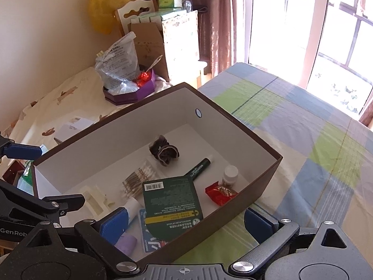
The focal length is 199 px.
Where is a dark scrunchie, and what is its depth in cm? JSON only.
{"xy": [164, 150], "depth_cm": 37.3}
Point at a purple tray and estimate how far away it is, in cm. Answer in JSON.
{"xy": [135, 94], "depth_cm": 98.1}
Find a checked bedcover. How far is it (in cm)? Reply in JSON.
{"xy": [318, 148], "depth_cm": 41.0}
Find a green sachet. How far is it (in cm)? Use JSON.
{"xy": [172, 201], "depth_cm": 32.5}
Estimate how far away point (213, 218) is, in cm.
23.6
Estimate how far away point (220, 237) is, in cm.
31.7
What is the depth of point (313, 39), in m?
1.088
